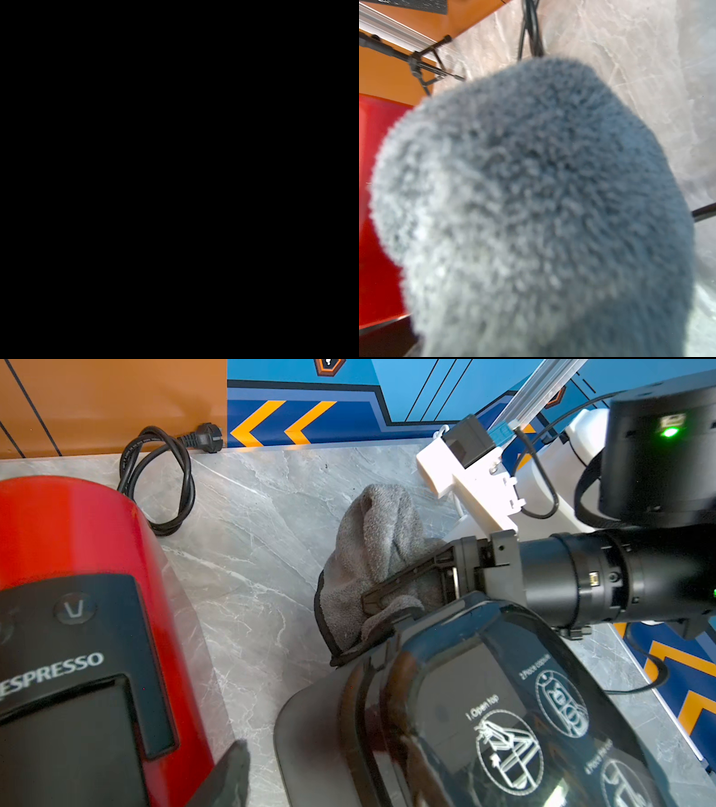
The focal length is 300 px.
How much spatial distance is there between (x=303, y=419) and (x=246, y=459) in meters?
0.114

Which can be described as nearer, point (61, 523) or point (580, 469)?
point (61, 523)

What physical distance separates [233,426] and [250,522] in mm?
150

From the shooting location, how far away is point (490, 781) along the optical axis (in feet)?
0.350

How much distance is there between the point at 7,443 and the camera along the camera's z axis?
0.302 metres

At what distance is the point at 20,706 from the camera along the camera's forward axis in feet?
0.286

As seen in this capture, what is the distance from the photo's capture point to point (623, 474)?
175mm

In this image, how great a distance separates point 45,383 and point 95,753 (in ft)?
1.253

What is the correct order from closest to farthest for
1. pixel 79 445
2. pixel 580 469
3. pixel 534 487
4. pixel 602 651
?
1. pixel 580 469
2. pixel 534 487
3. pixel 79 445
4. pixel 602 651

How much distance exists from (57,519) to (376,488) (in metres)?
0.185

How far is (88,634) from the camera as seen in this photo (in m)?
0.102

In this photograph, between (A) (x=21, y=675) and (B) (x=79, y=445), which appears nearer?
(A) (x=21, y=675)

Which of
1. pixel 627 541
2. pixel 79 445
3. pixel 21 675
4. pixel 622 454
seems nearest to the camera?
pixel 21 675

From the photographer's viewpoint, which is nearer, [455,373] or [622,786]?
[622,786]

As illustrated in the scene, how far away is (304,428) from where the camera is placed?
1.570 ft

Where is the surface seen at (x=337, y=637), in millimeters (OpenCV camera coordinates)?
(-18, 43, 250)

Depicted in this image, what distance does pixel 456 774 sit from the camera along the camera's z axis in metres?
0.104

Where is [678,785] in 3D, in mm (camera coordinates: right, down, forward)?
(439, 261, 459)

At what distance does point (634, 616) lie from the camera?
0.651 ft

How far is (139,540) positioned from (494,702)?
18.3 cm

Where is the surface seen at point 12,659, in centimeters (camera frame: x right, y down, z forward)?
(-11.6, 2.4, 9.0)

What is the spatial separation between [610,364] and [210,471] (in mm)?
683

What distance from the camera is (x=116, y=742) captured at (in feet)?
0.311
